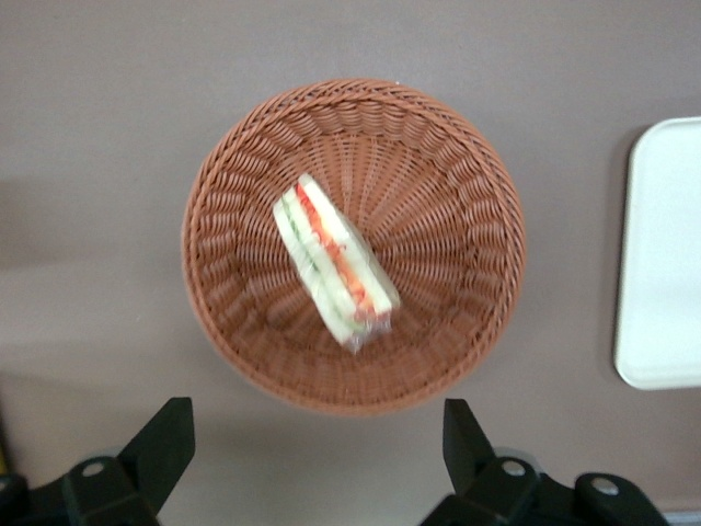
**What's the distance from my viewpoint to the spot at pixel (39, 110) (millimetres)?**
roughly 387 millimetres

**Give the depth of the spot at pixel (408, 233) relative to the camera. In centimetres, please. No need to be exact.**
roughly 40 centimetres

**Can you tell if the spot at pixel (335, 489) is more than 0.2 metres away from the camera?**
yes

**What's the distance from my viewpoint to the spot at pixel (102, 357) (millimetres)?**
roughly 446 millimetres

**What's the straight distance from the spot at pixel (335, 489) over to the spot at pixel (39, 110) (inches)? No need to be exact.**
roughly 19 inches

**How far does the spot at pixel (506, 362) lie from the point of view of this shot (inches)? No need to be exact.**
roughly 17 inches

